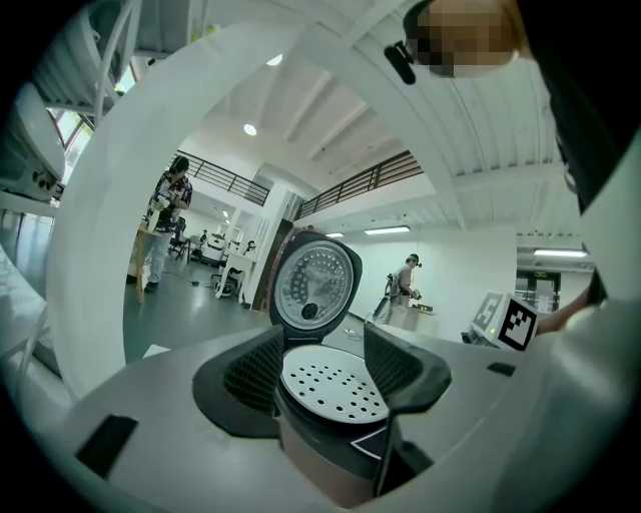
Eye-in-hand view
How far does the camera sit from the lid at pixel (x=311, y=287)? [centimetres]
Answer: ~37.1 centimetres
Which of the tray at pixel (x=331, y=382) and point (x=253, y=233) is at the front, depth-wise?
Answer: the tray at pixel (x=331, y=382)
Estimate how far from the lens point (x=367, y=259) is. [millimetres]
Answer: ~4161 millimetres
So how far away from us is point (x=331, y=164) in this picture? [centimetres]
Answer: ~687.9 centimetres
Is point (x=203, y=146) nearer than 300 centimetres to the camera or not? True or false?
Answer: false
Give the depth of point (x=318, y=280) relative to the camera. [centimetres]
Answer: ~38.1 centimetres
